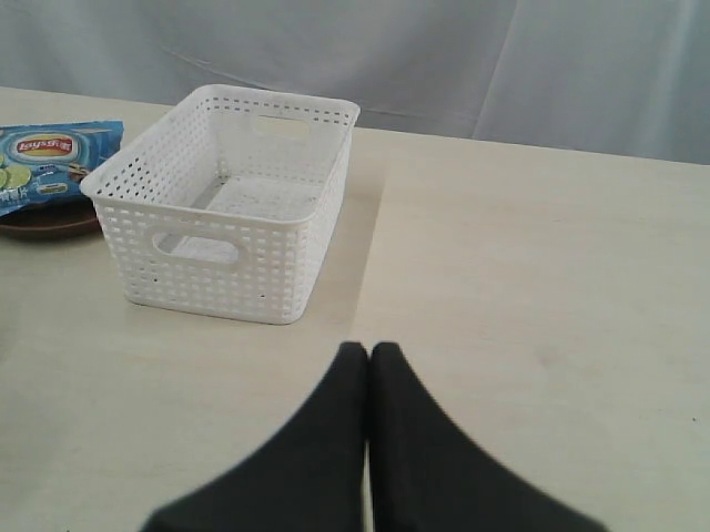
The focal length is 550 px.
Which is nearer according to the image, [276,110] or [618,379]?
[618,379]

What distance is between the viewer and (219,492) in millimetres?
61

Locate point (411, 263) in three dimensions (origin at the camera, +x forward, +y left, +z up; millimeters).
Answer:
(450, -47, -15)

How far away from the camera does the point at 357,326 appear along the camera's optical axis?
0.38 m

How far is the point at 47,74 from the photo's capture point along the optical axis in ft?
3.67

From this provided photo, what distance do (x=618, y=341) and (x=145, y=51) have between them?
3.337ft

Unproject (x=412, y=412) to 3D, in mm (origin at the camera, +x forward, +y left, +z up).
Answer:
(85, -9, -26)

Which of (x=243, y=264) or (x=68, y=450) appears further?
(x=243, y=264)

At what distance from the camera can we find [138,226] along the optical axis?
33.6cm

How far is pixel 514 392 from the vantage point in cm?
34.3

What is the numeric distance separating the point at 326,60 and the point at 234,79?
0.635ft

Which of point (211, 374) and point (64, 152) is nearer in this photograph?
point (211, 374)

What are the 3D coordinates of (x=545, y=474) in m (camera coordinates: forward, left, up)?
(0.297, -0.103, -0.124)

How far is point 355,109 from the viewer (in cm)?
48.6

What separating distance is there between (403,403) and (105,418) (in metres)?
0.27

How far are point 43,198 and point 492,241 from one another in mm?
372

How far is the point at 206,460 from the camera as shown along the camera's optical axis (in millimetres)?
290

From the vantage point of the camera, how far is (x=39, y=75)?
1120 millimetres

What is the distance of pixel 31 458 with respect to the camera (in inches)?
11.15

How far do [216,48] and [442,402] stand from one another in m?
0.93

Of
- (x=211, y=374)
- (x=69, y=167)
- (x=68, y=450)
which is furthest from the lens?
(x=69, y=167)

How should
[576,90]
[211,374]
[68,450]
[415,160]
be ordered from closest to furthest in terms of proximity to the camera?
[68,450], [211,374], [415,160], [576,90]

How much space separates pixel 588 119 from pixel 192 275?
93.3 cm
